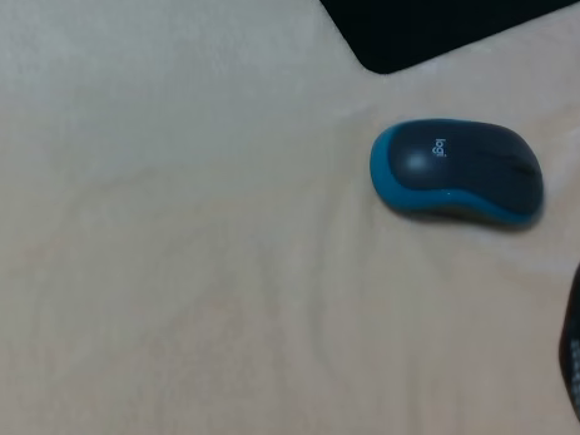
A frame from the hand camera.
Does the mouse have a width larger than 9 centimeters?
No.
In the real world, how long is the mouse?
I'd guess 9.5 centimeters.
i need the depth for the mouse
41.0 centimeters, roughly.
